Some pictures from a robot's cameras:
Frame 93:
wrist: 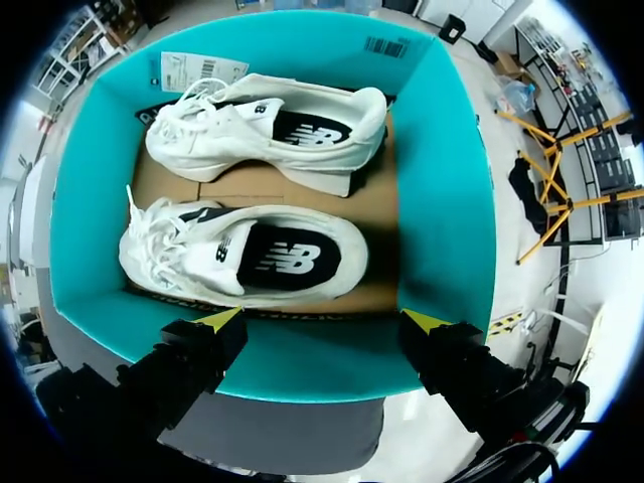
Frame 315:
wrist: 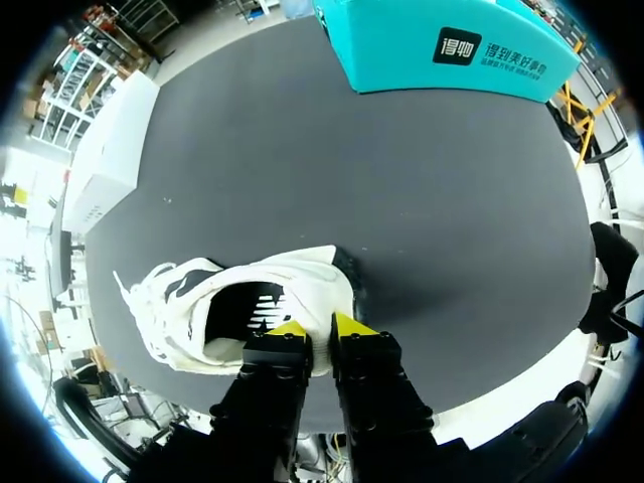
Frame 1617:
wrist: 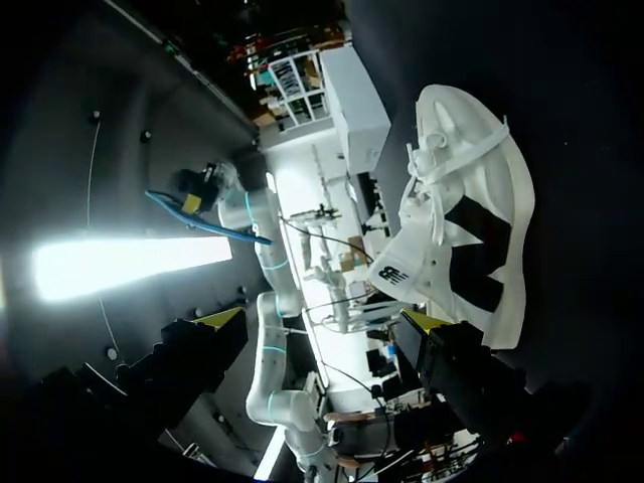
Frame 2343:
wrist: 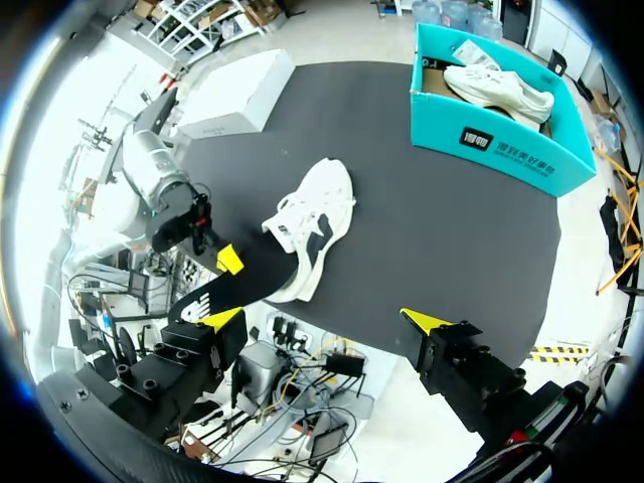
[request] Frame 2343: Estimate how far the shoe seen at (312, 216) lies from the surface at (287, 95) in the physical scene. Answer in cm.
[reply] About 44.3 cm apart.
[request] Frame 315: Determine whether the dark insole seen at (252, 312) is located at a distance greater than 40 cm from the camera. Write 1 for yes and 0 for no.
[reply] 0
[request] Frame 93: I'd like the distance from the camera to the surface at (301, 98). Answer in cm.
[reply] It's 17.9 cm away.
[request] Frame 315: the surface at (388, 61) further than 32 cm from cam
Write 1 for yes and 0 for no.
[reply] 0
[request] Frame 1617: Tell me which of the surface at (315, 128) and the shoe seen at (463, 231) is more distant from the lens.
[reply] The surface at (315, 128) is further.
